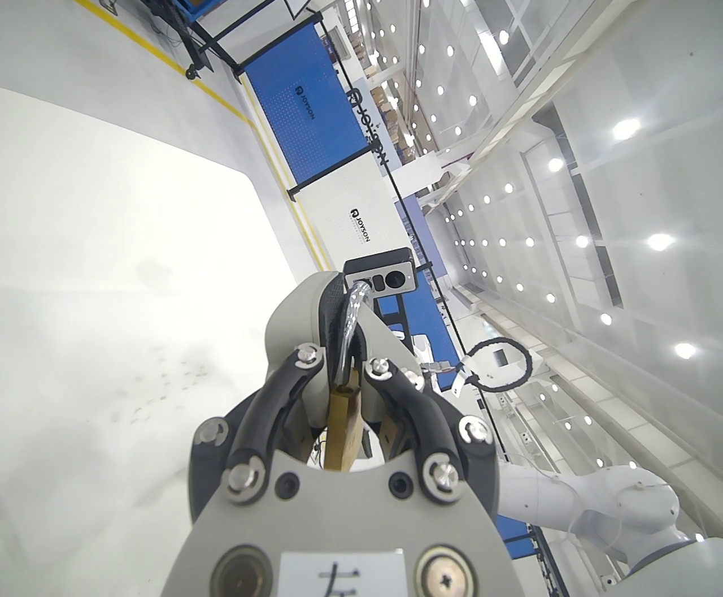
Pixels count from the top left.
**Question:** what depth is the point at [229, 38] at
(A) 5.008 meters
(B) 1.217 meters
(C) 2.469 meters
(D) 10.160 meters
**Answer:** (C)

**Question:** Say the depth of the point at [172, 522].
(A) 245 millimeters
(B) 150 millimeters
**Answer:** (A)

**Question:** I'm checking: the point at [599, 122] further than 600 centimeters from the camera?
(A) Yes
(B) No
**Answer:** (B)

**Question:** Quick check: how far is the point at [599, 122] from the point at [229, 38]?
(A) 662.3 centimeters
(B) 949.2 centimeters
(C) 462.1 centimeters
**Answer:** (C)

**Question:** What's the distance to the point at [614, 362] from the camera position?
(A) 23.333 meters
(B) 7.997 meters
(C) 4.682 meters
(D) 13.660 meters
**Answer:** (C)

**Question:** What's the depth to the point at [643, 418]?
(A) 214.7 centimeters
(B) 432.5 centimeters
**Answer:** (B)

